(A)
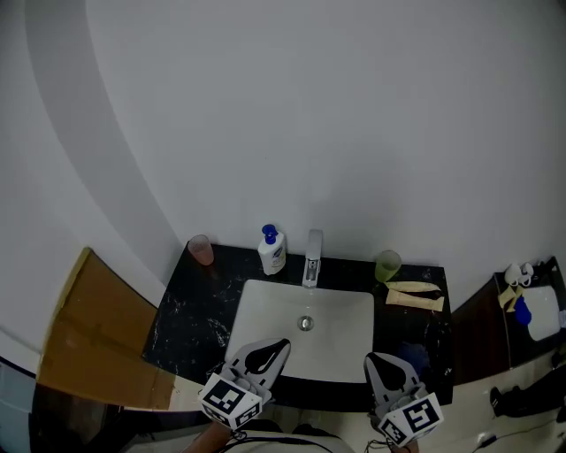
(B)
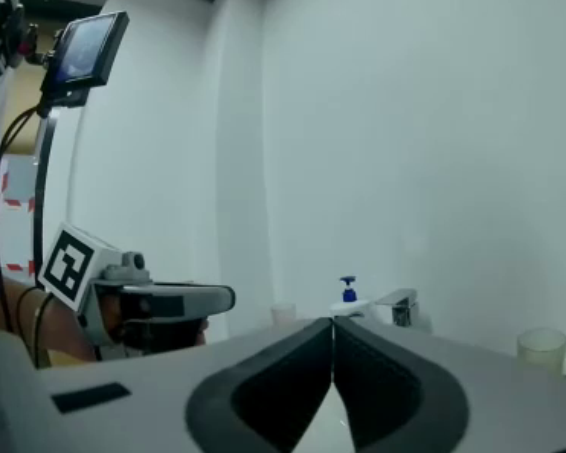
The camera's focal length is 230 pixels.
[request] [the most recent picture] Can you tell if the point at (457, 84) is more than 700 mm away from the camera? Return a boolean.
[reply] False
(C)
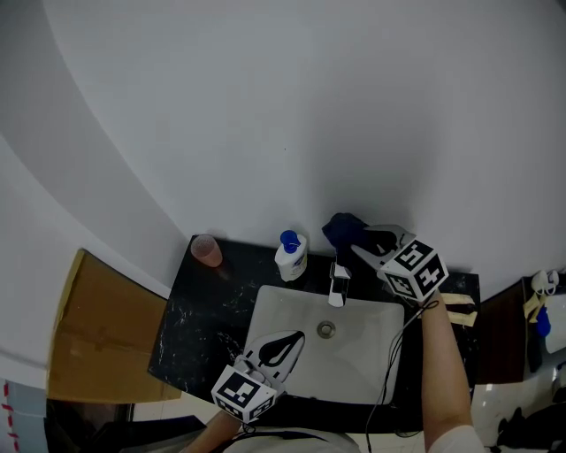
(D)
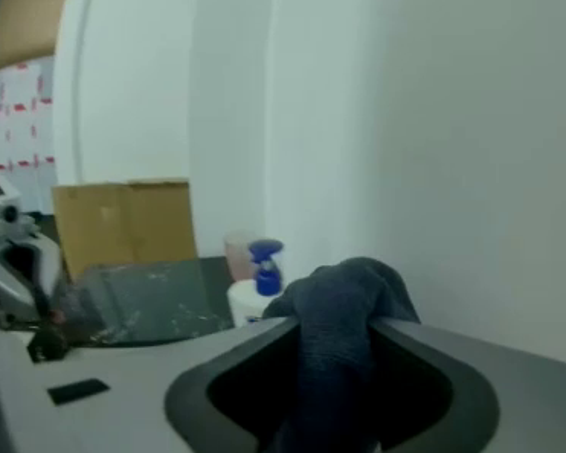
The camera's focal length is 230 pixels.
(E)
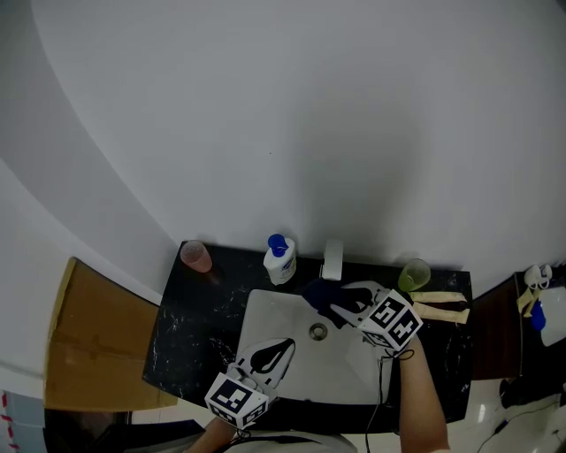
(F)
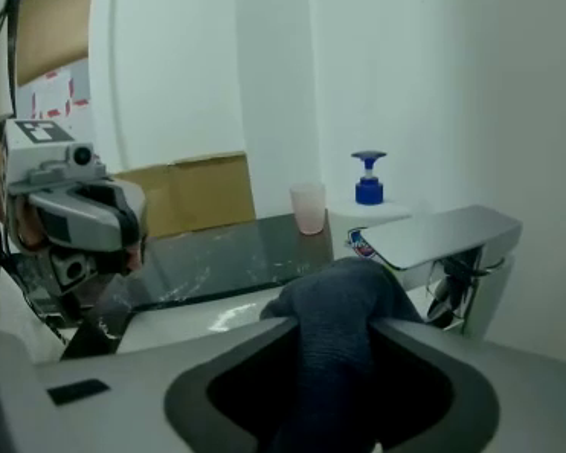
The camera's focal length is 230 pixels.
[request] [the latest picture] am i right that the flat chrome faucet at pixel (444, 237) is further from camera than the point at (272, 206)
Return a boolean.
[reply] False
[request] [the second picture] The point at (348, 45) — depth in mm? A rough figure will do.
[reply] The point at (348, 45) sits about 558 mm away.
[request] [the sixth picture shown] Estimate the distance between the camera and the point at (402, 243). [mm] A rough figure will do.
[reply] It's about 107 mm away.
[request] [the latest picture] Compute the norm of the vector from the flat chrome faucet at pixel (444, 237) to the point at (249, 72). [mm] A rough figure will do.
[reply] They're about 617 mm apart.
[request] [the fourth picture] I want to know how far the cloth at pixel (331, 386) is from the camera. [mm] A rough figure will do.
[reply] 90 mm from the camera.
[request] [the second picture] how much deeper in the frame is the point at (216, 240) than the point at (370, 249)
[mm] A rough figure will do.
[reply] I'd say 260 mm.
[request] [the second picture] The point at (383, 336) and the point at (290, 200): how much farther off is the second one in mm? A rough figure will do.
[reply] Close to 706 mm.
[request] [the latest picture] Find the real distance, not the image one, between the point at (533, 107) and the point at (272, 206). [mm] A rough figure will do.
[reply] The distance is about 622 mm.
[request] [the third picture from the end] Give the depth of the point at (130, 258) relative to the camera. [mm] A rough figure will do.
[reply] Its depth is about 937 mm.
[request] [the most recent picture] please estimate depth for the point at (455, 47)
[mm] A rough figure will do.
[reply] Close to 146 mm.
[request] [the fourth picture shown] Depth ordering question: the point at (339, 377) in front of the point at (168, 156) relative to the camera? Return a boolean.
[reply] True
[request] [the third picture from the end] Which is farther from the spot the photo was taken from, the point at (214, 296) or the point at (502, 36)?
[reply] The point at (214, 296) is the farther one.
